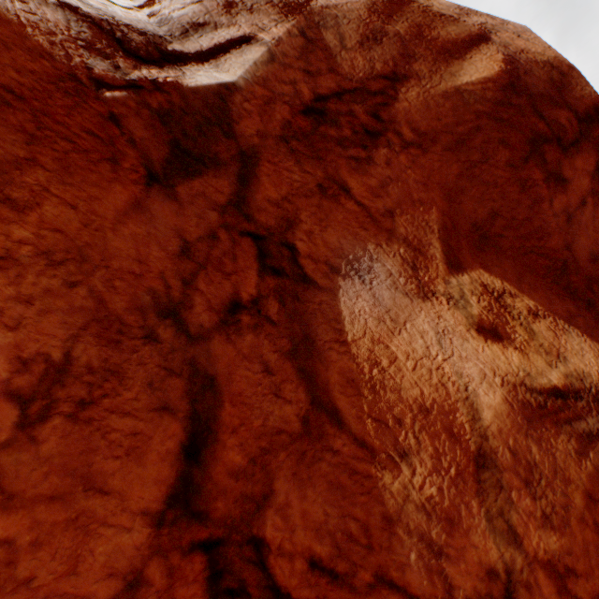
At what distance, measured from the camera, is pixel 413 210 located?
359 centimetres

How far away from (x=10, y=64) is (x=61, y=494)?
2956mm

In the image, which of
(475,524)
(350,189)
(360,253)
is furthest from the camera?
(350,189)

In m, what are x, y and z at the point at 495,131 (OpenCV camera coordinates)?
(2.58, -2.21, 3.95)

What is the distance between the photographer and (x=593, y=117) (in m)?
4.36

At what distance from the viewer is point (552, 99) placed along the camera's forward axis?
4230 mm

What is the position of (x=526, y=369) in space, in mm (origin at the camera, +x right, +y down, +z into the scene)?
(2281, 701, 3010)

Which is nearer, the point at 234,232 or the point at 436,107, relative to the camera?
the point at 234,232

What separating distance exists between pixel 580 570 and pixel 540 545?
0.45 m

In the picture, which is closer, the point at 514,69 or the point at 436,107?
the point at 436,107

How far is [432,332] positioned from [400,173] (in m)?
2.03

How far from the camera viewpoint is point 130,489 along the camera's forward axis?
182 centimetres

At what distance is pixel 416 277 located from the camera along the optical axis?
3.26 m

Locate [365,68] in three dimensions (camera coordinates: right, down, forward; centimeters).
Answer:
(89, -311, 404)

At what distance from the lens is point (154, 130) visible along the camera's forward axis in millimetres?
2736

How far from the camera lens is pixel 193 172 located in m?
2.88

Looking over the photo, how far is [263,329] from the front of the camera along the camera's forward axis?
2.52 metres

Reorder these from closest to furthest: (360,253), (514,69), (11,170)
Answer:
(11,170) → (360,253) → (514,69)

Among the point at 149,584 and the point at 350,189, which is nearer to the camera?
the point at 149,584

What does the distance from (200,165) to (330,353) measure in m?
2.21

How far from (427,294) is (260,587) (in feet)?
9.43

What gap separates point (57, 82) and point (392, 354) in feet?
11.7

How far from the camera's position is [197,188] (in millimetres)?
2867
